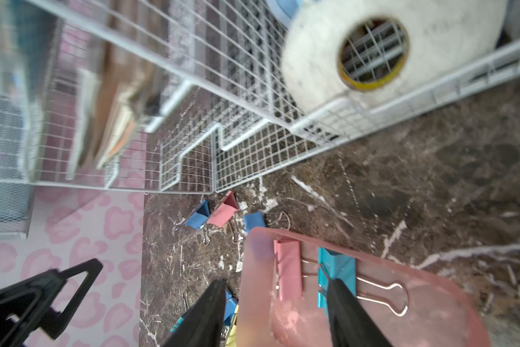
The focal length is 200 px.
Does the part of the storage box @ column 424, row 308 fall inside the left half of the frame?

no

Is a small rightward camera yaw a good way to centre the storage box @ column 424, row 308?

yes

